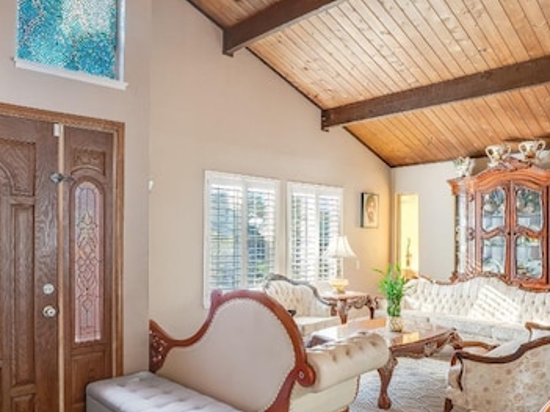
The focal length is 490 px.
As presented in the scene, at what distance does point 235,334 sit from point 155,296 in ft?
7.35

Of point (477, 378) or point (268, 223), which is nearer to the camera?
point (477, 378)

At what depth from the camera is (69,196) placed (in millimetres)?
3286

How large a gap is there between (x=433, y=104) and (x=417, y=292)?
2538 mm

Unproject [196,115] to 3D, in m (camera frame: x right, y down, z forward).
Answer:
(-0.92, -1.03, 5.67)

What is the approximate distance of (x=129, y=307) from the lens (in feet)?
11.6

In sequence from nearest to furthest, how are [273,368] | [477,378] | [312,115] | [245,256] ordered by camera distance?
[273,368] → [477,378] → [245,256] → [312,115]

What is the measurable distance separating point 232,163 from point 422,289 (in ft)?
10.6

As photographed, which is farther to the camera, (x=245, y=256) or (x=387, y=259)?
(x=387, y=259)

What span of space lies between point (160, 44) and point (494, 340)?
498cm

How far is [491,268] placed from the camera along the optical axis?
7.05 m

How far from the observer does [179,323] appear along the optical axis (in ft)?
17.2

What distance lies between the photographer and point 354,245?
25.7 ft

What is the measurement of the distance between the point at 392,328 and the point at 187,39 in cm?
385

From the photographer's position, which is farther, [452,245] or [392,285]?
[452,245]

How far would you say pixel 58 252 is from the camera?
3205 mm

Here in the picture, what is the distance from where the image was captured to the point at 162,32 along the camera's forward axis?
17.8ft

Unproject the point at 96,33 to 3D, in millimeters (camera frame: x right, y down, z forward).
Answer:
(-1315, -1250, 3577)

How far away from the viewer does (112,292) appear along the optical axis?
11.3 ft

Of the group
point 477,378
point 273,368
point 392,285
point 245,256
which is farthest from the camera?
point 245,256

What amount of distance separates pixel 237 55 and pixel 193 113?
1131 millimetres

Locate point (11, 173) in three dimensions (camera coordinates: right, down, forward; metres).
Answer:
(-1.71, -0.21, 3.03)

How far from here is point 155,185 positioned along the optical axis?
514cm
